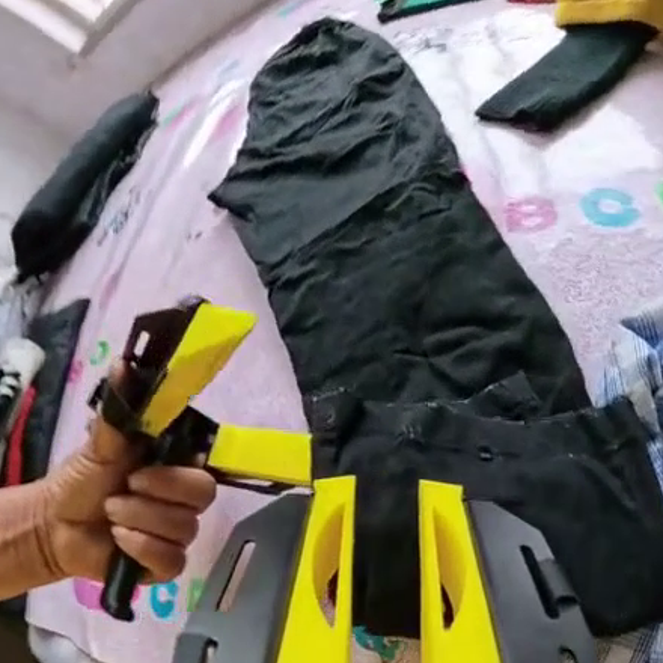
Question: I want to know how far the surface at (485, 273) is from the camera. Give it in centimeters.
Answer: roughly 35 centimeters

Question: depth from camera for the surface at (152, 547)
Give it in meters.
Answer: roughly 0.21 meters

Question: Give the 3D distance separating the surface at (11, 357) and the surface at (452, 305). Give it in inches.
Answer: roughly 36 inches

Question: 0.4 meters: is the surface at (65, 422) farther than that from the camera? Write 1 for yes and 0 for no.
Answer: 1

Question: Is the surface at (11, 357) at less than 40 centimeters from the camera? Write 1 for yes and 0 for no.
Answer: 0

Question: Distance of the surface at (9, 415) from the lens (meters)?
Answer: roughly 0.72 meters

